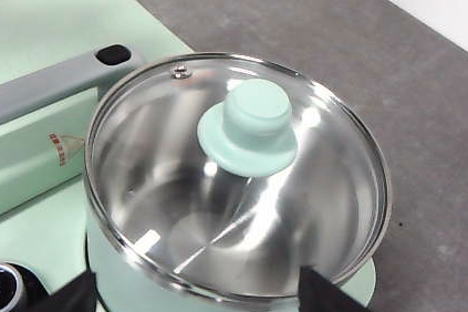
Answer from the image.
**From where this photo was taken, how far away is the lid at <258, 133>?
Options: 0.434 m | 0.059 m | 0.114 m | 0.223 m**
0.223 m

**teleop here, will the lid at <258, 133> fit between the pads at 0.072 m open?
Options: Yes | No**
No

